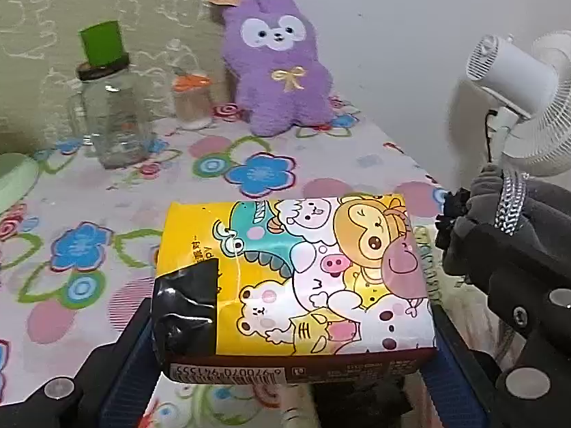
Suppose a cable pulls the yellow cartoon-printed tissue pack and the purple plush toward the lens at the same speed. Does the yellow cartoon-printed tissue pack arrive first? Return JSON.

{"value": "yes"}

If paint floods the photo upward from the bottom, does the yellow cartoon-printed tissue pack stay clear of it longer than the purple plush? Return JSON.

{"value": "no"}

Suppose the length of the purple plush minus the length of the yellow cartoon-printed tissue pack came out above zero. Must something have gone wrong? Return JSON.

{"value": "no"}

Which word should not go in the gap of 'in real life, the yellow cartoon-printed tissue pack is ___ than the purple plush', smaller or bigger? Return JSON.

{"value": "bigger"}

